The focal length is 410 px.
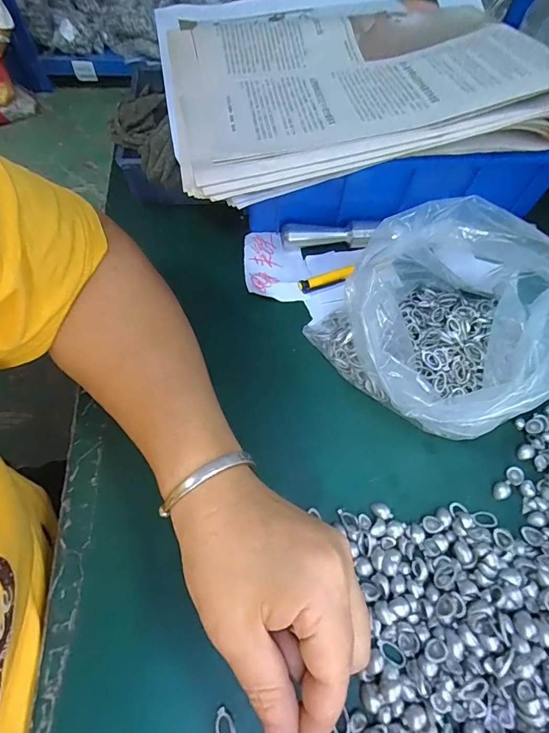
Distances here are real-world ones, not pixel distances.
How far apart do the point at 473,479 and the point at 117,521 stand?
0.778ft

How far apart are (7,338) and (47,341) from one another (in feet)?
0.117

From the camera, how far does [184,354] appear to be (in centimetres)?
24.4

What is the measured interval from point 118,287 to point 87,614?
0.189m

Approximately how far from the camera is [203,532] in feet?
0.622

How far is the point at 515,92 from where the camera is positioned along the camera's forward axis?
9.86 inches

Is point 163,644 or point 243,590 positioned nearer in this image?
point 243,590

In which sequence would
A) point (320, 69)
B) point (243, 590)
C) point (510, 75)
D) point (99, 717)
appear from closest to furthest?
point (243, 590) → point (99, 717) → point (510, 75) → point (320, 69)

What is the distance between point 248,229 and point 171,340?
0.552 ft

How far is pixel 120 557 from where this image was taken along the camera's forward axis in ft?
0.849

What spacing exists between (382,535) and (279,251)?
237 mm

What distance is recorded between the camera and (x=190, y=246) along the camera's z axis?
0.370m

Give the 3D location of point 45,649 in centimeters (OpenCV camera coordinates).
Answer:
(-12.6, 15.4, 23.9)

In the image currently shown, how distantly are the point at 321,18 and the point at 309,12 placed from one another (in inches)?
0.84

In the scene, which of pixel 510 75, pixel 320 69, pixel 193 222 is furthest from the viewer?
pixel 193 222

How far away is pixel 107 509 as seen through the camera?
0.888 ft

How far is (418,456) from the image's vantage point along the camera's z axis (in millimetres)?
291

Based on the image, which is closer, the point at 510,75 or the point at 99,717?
the point at 99,717

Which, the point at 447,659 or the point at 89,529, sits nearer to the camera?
the point at 447,659

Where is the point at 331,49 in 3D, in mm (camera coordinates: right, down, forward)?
(47, -261, 314)

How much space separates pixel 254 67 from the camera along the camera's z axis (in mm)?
311

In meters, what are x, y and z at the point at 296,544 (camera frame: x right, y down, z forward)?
(0.009, 0.075, 0.180)

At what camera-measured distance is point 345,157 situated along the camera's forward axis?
0.865 ft
